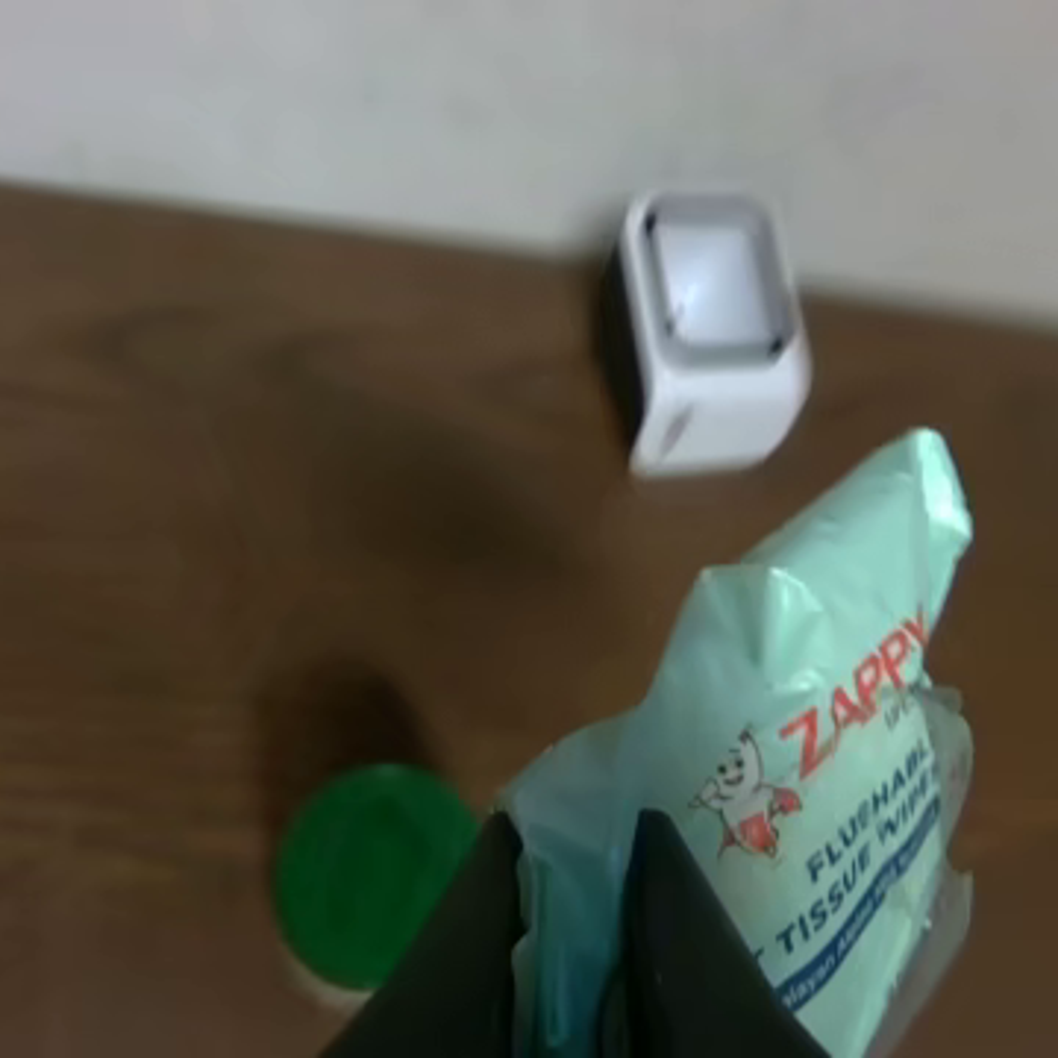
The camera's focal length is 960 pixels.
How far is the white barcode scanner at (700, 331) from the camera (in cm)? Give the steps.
Physical size ~ 15.0 cm
Opposite edges: (673, 192), (728, 469)
Size in the image = sqrt((728 - 673)**2 + (469 - 192)**2) = 282 px
Depth = focal length * physical size / size in the image = 960 * 15.0 / 282 = 51.1 cm
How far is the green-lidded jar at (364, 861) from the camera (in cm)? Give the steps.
Physical size ~ 6.7 cm
Opposite edges: (300, 965), (421, 770)
Size in the image = sqrt((421 - 300)**2 + (965 - 770)**2) = 229 px
Depth = focal length * physical size / size in the image = 960 * 6.7 / 229 = 28.1 cm
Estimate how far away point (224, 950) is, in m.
0.345
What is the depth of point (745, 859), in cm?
9.2
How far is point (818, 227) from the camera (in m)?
0.565
